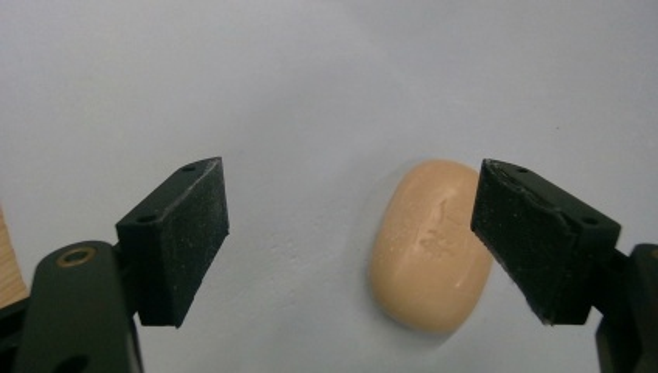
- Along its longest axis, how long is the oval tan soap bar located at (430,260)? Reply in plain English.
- around 8.9 centimeters
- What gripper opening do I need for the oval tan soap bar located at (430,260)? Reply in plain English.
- I'd estimate 5.6 centimeters.
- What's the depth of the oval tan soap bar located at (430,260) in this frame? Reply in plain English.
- About 15.9 centimeters.
